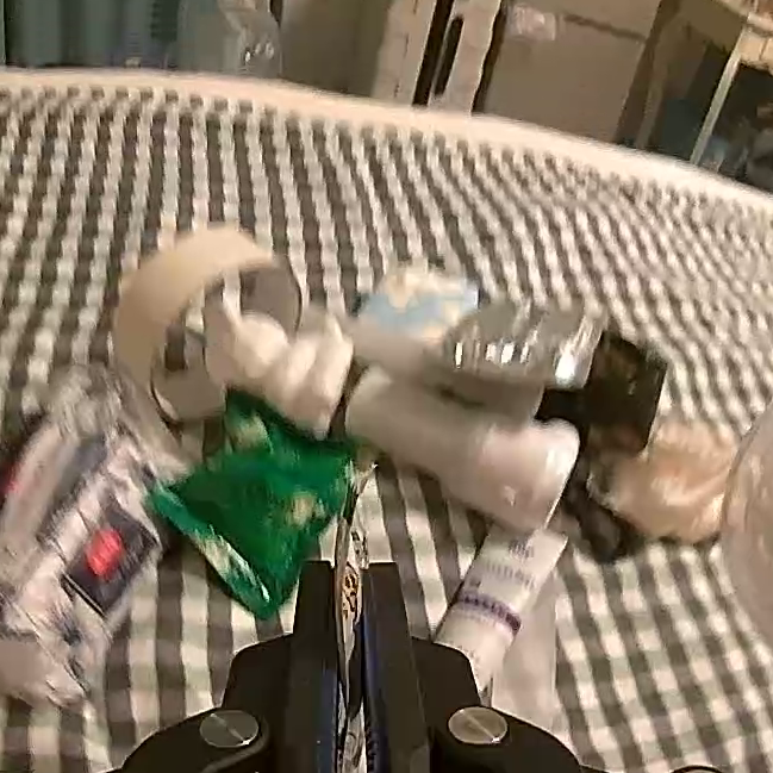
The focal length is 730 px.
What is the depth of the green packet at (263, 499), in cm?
28.1
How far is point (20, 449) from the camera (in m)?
0.243
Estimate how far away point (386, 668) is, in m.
0.086
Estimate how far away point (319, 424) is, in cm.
29.4
